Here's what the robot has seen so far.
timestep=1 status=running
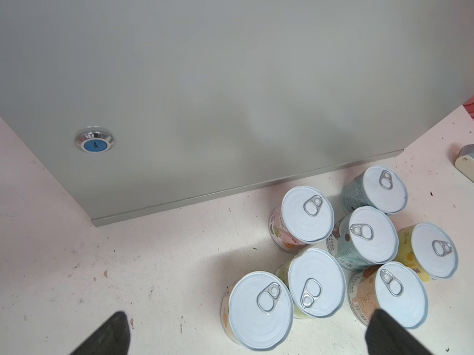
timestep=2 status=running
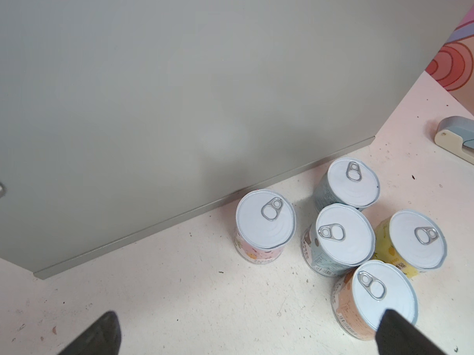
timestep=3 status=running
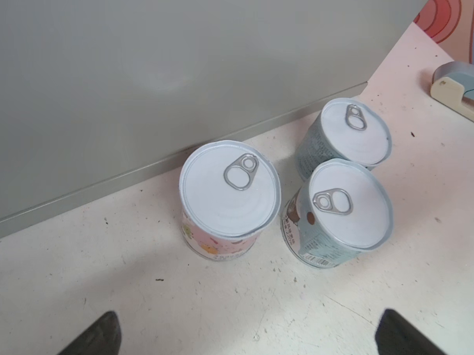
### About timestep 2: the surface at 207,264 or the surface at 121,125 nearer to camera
surface at 121,125

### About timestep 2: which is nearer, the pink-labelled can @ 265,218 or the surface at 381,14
surface at 381,14

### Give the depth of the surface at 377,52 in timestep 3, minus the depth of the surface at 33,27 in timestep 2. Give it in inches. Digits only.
6.6

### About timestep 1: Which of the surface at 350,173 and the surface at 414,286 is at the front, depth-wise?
surface at 414,286

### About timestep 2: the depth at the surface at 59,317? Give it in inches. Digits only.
12.0

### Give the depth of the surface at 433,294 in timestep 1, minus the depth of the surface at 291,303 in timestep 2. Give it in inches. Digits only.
2.5

